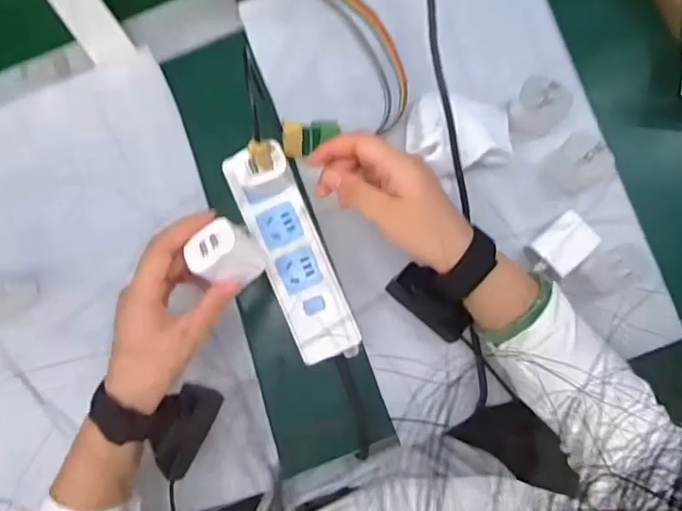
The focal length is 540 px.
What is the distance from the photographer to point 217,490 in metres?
0.46

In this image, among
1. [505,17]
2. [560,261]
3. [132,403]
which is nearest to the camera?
[132,403]

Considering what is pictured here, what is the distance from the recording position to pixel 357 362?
0.48 m

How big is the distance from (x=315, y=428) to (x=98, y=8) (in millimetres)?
428

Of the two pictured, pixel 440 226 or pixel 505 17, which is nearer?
pixel 440 226

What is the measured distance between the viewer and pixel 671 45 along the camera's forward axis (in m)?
0.48

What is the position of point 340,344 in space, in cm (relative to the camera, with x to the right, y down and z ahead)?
(-0.1, 7.6, 45.8)

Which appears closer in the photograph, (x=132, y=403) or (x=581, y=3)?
(x=132, y=403)

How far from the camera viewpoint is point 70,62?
519mm

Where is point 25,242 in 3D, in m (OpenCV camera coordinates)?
(-0.289, -0.012, 0.495)

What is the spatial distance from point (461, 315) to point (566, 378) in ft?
0.30

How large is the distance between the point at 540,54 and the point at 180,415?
43.6 centimetres

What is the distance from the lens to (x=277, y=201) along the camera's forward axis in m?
0.47

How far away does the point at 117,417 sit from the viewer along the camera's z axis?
1.233 ft

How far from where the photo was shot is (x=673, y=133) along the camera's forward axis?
50.6 cm

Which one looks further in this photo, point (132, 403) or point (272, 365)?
point (272, 365)

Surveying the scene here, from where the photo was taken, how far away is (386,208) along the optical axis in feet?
1.29

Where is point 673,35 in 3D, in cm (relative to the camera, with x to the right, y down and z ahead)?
(28.7, -19.0, 47.8)

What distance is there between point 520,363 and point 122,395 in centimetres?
29.7

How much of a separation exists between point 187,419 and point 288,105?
29.2cm

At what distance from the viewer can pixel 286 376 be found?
0.49 m

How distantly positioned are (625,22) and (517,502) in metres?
0.43

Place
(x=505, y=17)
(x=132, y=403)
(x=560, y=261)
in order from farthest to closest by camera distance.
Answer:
(x=505, y=17), (x=560, y=261), (x=132, y=403)
